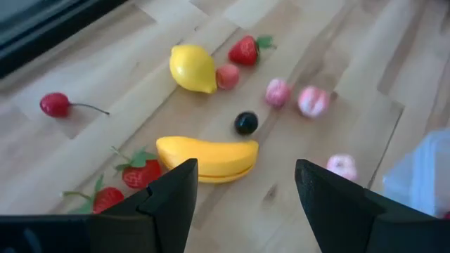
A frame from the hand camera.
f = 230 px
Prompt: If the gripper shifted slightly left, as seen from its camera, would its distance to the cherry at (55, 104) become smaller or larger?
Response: smaller

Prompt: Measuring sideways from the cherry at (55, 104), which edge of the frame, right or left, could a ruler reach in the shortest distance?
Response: left

